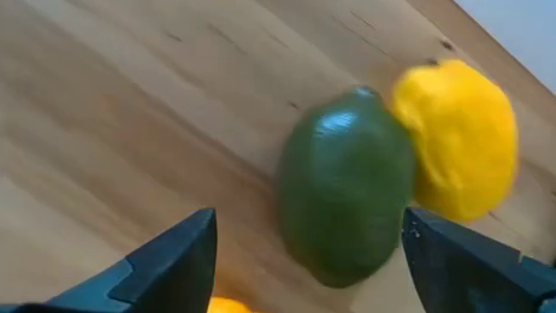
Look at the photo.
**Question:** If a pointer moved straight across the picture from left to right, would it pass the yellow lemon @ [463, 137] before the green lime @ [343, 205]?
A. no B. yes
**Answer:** A. no

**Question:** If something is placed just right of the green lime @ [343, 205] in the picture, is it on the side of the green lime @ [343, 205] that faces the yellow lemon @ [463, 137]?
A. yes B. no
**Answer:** A. yes

